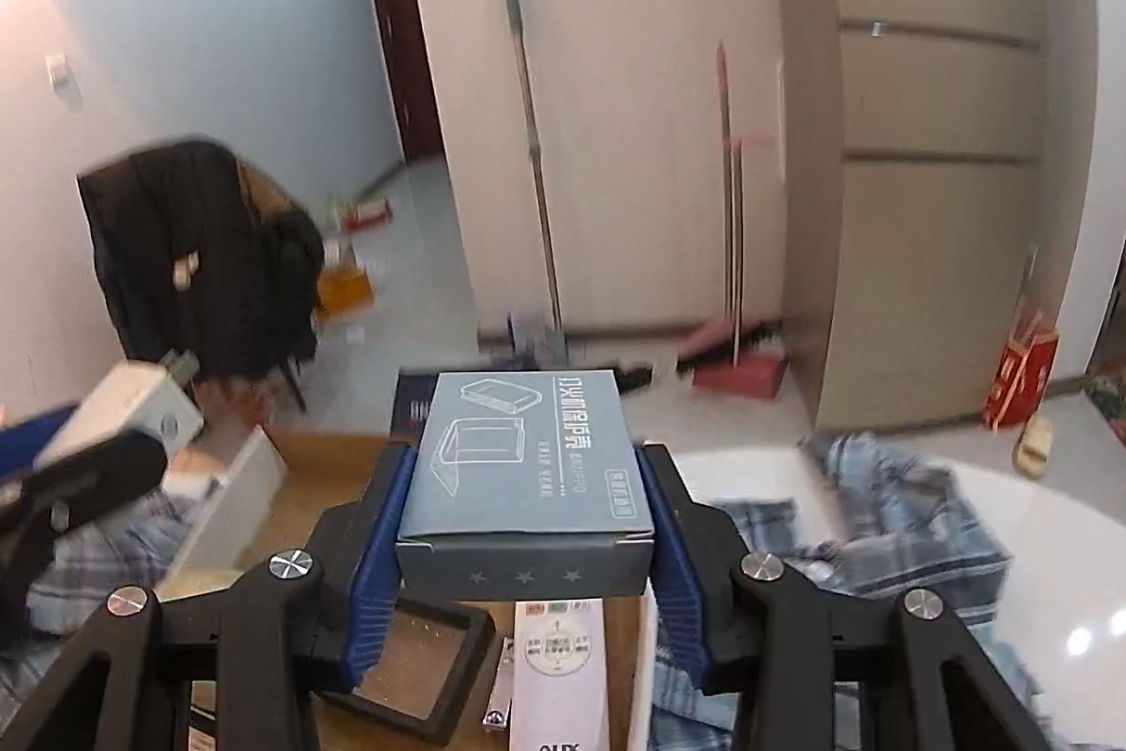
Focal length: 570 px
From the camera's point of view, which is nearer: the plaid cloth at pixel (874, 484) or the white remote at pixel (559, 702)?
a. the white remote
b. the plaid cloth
a
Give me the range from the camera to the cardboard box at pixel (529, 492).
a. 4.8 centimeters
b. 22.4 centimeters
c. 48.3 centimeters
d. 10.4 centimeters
d
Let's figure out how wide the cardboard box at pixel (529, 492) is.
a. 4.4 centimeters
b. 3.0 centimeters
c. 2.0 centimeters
a
